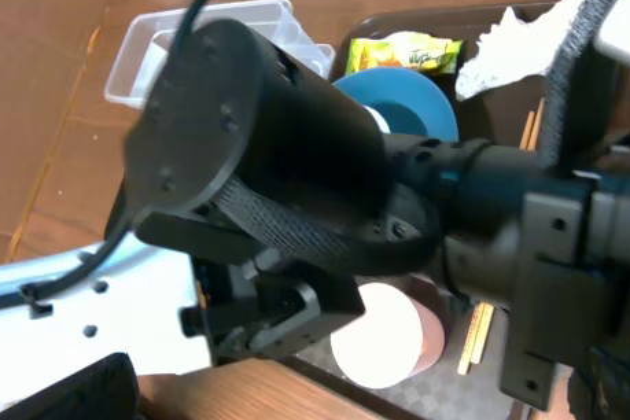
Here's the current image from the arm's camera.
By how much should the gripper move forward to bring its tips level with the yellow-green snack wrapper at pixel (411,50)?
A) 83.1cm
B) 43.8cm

B) 43.8cm

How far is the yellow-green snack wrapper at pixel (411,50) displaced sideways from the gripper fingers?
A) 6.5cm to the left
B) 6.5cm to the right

B) 6.5cm to the right

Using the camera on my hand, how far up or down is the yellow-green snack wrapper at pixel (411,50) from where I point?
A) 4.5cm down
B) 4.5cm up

B) 4.5cm up

